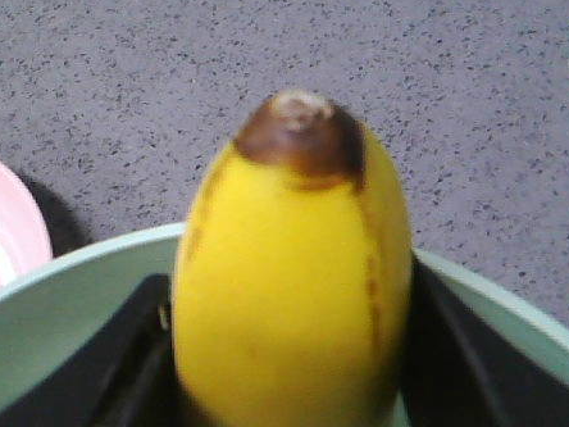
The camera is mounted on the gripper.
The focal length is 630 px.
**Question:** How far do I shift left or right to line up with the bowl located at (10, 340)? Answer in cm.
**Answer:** left by 6.6

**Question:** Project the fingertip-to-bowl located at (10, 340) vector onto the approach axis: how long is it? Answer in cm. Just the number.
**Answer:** 2.6

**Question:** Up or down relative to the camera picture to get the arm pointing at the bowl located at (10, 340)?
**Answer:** down

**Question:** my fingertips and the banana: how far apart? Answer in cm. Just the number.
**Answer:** 4.1

